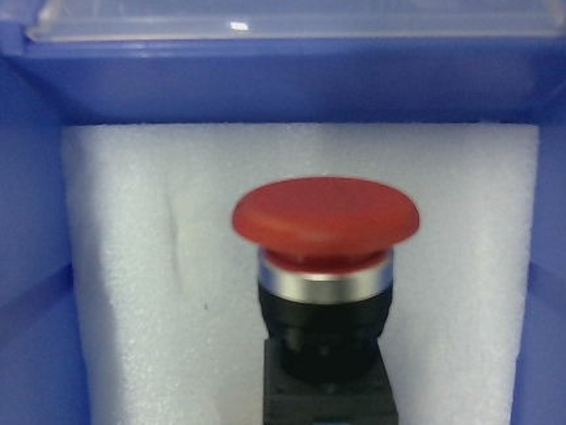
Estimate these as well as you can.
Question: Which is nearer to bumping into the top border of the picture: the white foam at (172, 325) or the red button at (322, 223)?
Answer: the red button

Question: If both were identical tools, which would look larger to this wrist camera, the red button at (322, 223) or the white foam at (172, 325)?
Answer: the red button

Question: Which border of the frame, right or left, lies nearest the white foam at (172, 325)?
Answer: left

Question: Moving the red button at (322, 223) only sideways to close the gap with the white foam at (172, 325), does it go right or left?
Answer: left

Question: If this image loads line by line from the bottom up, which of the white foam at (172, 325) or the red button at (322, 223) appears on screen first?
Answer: the white foam

